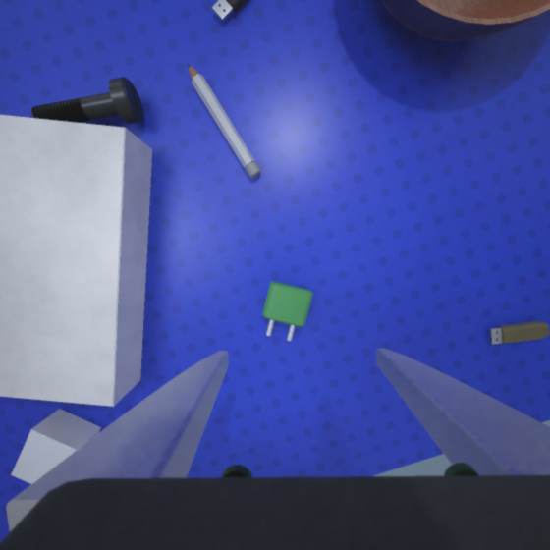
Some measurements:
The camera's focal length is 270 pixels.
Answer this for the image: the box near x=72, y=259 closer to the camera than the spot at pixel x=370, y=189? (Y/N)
Y
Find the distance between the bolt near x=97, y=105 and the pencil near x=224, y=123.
~96 mm
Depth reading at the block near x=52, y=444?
Close to 224 mm.
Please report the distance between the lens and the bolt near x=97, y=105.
Somewhere near 206 mm.
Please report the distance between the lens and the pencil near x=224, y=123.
Close to 220 mm.
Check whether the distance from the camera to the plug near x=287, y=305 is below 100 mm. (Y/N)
N
